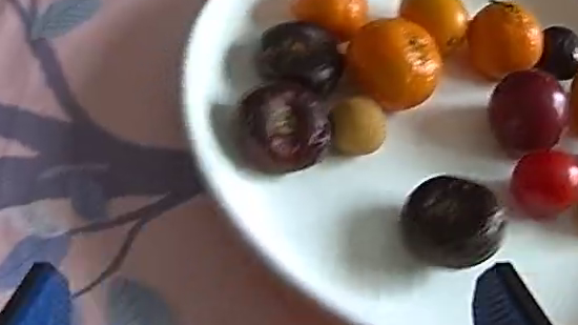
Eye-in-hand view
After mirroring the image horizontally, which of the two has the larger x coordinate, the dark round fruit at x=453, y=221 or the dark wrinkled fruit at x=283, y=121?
the dark wrinkled fruit
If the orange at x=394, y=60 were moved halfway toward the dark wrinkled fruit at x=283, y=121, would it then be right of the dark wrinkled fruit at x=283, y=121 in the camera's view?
yes
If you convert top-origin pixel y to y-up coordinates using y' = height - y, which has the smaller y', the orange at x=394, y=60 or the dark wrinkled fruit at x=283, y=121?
the dark wrinkled fruit
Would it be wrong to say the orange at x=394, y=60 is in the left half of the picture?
yes
